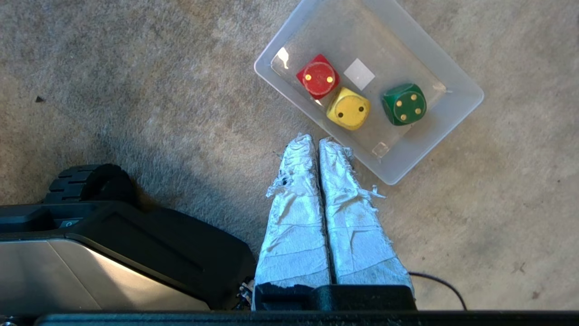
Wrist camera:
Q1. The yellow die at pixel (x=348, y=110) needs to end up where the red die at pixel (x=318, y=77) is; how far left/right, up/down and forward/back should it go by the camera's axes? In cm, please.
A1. 4.4 cm left / 4.2 cm up / 1.2 cm back

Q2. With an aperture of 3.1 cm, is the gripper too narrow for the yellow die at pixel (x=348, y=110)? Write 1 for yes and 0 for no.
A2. 1

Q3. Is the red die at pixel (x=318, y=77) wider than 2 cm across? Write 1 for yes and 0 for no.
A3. 1

